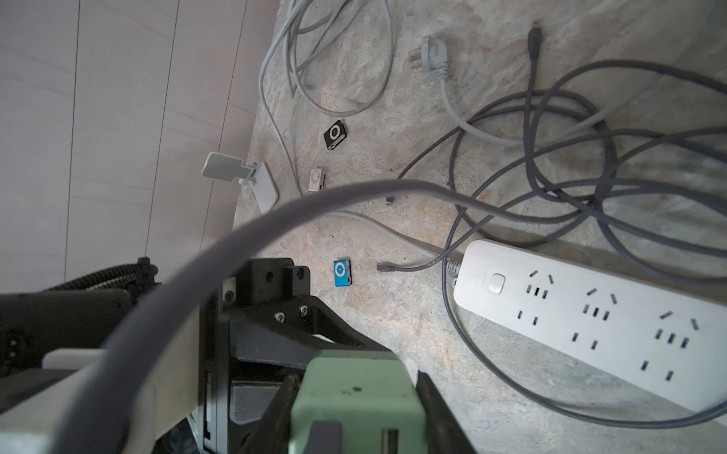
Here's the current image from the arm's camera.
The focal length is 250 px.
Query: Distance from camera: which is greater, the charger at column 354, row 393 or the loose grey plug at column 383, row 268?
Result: the loose grey plug
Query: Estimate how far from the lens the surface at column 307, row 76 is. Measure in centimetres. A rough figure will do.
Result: about 51 cm
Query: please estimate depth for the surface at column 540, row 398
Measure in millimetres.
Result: about 260 mm
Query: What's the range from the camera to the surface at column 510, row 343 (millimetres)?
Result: about 278 mm
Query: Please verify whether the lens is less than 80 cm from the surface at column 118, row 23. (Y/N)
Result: Y
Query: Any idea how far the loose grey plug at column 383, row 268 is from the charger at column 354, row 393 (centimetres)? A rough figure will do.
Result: about 30 cm
